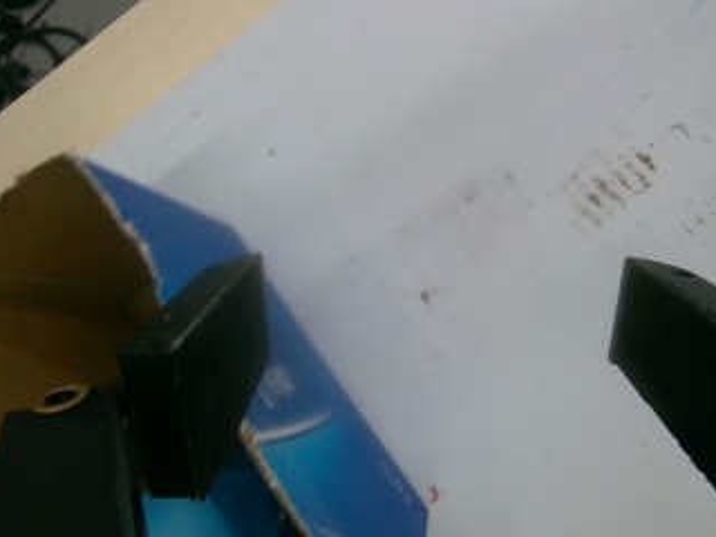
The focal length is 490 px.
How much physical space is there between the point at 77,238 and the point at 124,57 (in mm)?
215

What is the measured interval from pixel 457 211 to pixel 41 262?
251mm

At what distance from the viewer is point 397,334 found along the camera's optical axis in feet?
1.118

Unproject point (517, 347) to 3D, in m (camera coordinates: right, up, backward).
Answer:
(0.110, -0.055, -0.326)

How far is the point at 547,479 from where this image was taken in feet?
1.036

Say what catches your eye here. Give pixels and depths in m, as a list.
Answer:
- blue box (312,437): 0.243 m

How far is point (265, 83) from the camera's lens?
14.72 inches

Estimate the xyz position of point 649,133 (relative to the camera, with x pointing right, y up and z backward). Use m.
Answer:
(0.204, 0.095, -0.324)

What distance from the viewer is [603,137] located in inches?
12.95

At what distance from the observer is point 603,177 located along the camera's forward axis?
1.071 feet

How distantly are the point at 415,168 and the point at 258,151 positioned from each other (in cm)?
11.8

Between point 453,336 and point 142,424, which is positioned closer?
point 142,424

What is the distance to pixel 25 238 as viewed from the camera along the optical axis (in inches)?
9.51

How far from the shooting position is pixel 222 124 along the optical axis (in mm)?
377

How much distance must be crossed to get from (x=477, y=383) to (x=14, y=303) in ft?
0.906

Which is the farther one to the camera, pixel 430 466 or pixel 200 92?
pixel 200 92

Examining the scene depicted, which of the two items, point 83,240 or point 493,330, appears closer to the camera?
point 83,240

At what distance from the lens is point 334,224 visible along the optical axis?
35.5 cm
